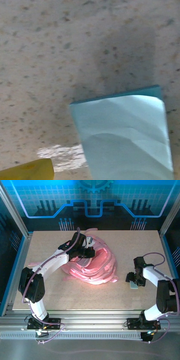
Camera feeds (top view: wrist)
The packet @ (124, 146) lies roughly 1.3 centimetres from the fingertips.
